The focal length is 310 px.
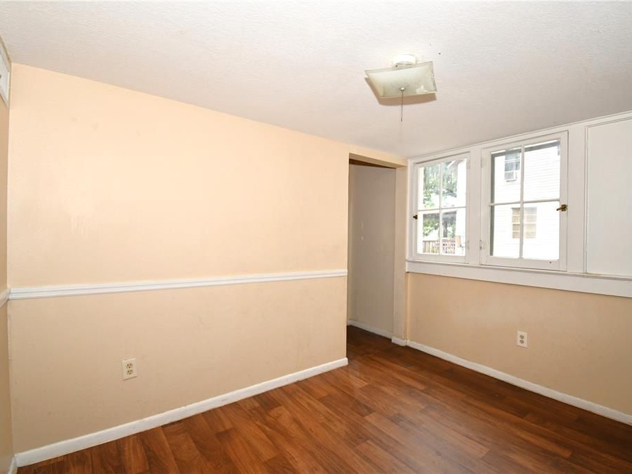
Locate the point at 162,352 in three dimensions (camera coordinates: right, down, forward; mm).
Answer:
(-1021, 773, 2112)

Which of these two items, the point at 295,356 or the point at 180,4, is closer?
the point at 180,4

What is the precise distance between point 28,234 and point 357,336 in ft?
10.9

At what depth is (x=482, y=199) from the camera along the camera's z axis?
2915 mm

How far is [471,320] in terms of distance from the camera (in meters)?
2.99

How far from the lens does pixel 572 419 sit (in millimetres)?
2136

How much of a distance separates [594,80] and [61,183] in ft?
10.1

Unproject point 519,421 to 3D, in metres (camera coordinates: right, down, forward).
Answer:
(1.42, 1.28, 2.12)

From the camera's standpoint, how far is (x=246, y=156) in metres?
2.45

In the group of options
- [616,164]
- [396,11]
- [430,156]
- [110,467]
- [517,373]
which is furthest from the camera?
[430,156]

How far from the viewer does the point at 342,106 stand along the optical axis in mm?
2165

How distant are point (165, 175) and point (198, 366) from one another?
136cm

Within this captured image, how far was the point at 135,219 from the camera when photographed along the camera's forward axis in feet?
6.64

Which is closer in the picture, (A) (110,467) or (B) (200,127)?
(A) (110,467)

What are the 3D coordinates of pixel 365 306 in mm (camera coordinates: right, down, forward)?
(688, 952, 4265)

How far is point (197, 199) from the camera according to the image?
2.24 meters

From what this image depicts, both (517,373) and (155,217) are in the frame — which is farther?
(517,373)

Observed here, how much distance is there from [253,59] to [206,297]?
158 cm

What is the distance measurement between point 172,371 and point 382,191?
9.84 feet

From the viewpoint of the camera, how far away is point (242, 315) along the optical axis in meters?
2.46

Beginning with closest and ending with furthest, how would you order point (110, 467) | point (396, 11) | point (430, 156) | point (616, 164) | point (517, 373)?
point (396, 11)
point (110, 467)
point (616, 164)
point (517, 373)
point (430, 156)

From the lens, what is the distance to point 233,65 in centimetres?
168

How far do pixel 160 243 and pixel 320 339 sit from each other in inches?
64.1
